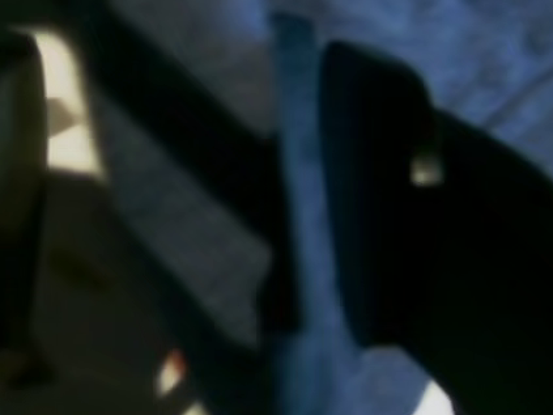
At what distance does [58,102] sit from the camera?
0.372 ft

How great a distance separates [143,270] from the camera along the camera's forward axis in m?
0.134

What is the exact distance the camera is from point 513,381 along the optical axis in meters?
0.077

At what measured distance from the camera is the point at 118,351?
14.5cm

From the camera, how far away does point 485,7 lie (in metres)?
0.164

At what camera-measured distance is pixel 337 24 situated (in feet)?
0.430

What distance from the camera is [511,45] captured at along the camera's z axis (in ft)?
0.567

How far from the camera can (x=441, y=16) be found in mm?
156
